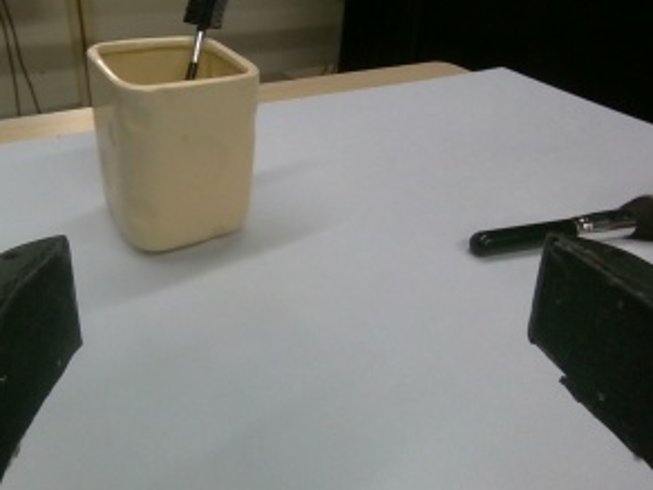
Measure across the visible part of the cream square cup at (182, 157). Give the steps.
Physical span ≈ 12.8 cm
Edges: (170, 39), (192, 242)
Apparent span = √((192 − 170)² + (242 − 39)²) = 204 px
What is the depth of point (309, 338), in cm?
25.5
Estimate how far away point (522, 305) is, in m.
0.29
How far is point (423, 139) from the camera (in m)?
0.47
